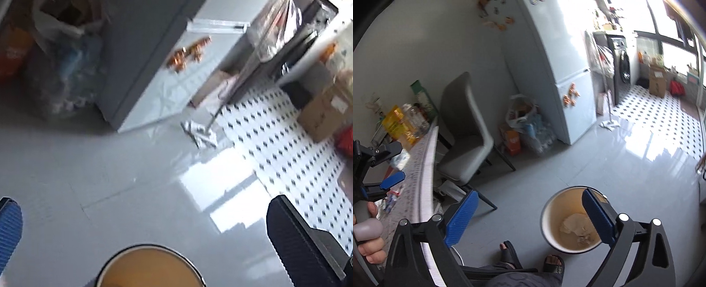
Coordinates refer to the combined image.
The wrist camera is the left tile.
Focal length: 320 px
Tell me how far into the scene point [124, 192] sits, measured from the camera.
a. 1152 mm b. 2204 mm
a
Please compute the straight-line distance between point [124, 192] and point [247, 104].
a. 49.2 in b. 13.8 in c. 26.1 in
a
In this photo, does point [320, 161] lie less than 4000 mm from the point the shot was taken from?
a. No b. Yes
b
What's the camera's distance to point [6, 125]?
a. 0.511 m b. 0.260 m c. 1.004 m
c
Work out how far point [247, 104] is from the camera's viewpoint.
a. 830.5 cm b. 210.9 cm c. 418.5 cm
b
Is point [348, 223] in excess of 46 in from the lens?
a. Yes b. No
a
